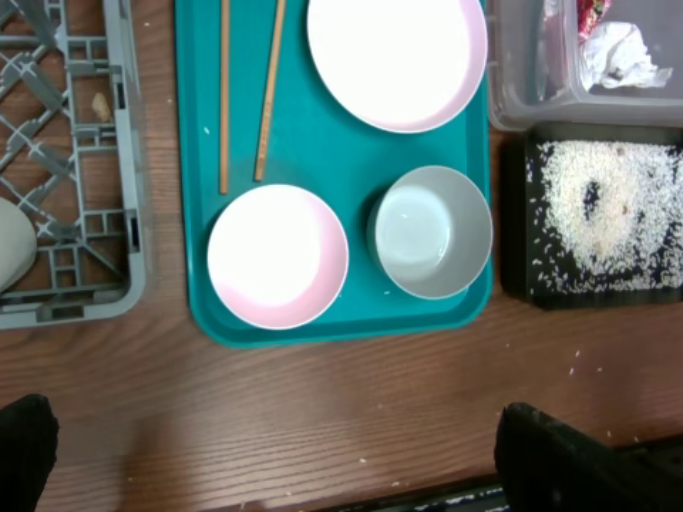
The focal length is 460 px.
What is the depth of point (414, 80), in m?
0.451
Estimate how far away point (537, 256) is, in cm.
49.5
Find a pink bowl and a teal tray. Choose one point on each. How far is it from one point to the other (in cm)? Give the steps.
Pink bowl: at (278, 253), depth ~ 41.2 cm
Teal tray: at (335, 157), depth ~ 44.0 cm
Offset across the image ~ 10.7 cm
Depth offset = 44.0 - 41.2 = 2.8 cm
Total distance = sqrt(offset across the image**2 + depth offset**2) = sqrt(10.7**2 + 2.8**2) = 11.1 cm
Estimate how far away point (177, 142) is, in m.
0.409
